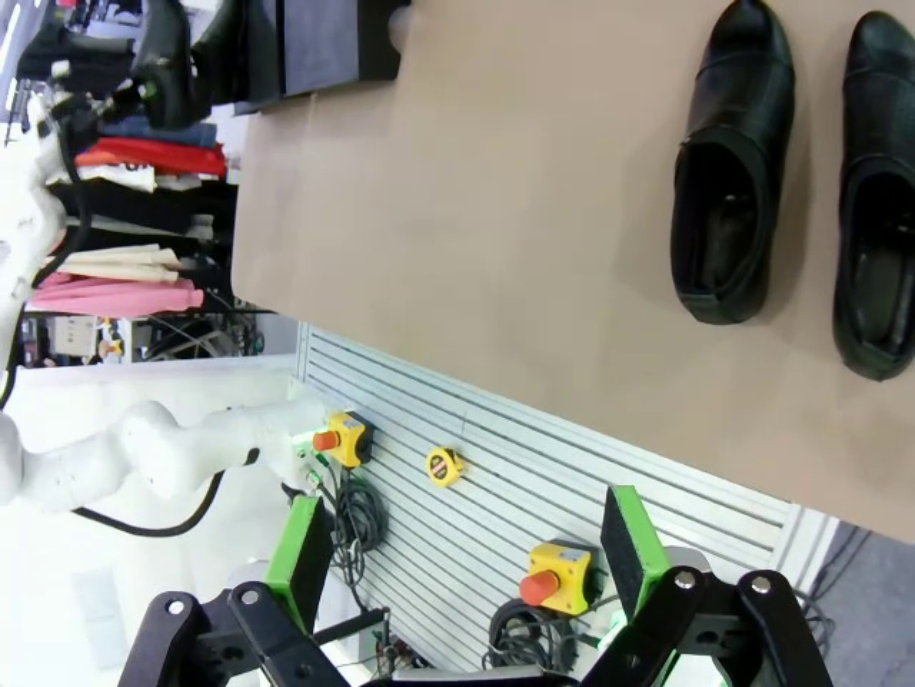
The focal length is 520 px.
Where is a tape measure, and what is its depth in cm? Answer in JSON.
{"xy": [443, 461], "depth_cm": 80.2}
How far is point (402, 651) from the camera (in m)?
0.955
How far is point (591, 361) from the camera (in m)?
0.477
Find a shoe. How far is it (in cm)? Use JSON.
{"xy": [741, 113], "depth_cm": 28.7}
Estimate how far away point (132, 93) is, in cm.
60.2
